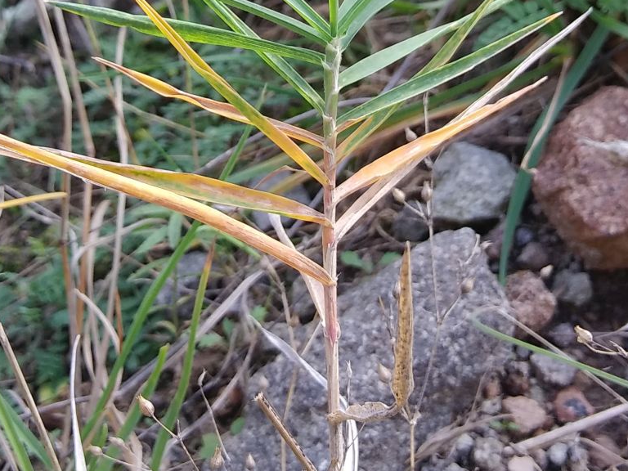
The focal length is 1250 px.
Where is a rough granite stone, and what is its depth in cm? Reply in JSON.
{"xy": [363, 356], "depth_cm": 52.8}
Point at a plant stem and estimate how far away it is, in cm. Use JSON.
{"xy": [334, 409], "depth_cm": 37.5}
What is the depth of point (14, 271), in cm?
62.7
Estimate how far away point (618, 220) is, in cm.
53.4
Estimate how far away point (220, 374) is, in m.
0.570
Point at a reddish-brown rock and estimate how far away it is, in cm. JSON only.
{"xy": [603, 184], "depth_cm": 54.1}
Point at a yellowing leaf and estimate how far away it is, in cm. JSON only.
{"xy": [108, 179], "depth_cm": 33.6}
